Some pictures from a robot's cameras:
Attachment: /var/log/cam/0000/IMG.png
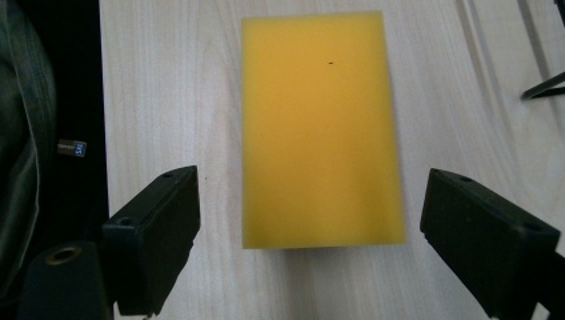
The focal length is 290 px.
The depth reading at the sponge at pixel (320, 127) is 13cm.
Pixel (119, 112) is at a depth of 17cm.
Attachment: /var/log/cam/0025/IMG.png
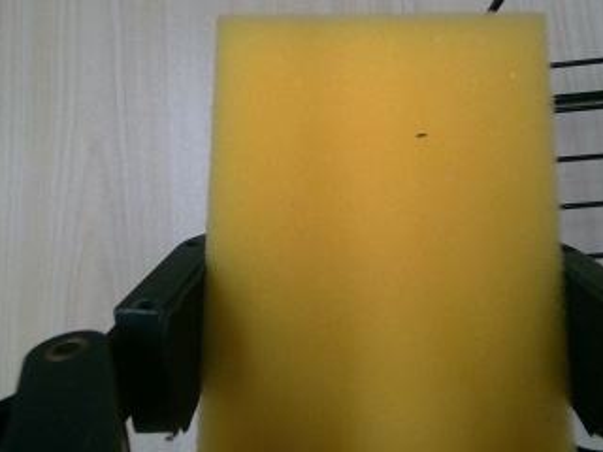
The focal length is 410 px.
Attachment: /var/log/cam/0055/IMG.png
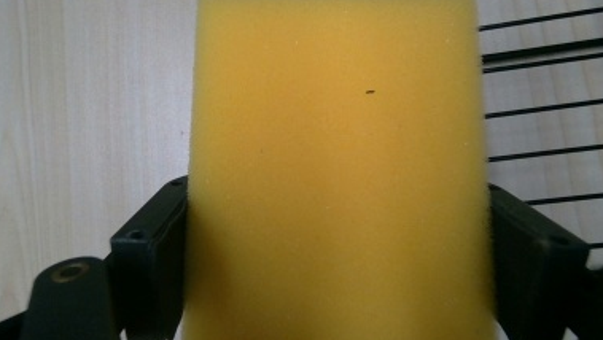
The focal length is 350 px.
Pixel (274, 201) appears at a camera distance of 7cm.
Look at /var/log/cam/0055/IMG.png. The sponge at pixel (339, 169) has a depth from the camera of 7cm.
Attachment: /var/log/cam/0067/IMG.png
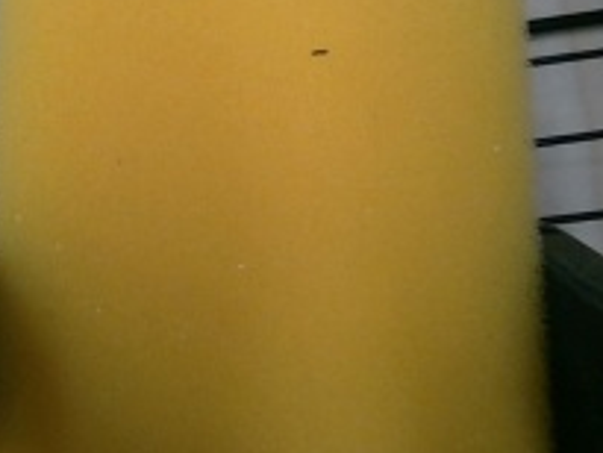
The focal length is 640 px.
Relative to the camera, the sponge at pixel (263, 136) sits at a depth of 7cm.
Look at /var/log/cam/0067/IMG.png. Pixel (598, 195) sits 18cm from the camera.
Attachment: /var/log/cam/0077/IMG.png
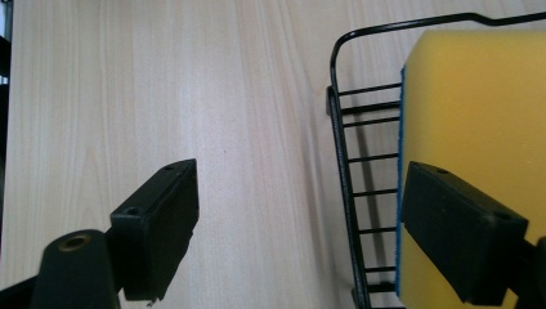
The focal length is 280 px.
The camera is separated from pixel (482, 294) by 6cm.
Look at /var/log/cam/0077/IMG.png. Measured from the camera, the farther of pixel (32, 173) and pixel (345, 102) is pixel (32, 173).
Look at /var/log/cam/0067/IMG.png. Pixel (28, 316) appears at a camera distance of 6cm.
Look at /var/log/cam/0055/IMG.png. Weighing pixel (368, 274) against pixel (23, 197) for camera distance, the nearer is pixel (368, 274).
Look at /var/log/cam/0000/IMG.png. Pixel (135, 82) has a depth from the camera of 18cm.
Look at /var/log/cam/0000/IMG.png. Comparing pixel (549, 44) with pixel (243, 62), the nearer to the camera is pixel (243, 62).
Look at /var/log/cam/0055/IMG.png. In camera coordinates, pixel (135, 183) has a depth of 18cm.
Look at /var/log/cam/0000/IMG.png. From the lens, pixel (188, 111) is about 17cm away.
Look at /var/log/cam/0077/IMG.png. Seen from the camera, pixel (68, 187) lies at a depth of 20cm.
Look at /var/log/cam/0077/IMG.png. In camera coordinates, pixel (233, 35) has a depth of 20cm.
